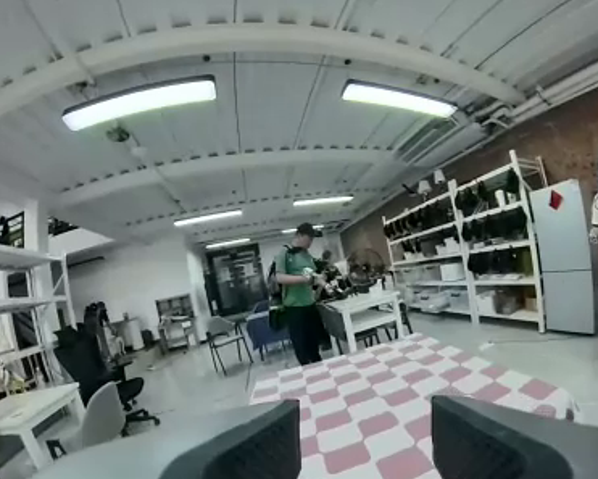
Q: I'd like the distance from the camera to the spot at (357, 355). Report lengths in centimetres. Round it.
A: 84 centimetres.
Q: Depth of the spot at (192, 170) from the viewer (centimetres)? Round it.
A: 323 centimetres.
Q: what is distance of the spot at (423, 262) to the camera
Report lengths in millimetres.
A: 3799 millimetres.
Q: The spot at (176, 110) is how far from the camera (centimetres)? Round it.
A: 230 centimetres.
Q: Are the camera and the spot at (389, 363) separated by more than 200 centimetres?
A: No.
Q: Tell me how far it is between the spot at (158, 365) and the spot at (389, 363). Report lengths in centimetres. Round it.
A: 505 centimetres.
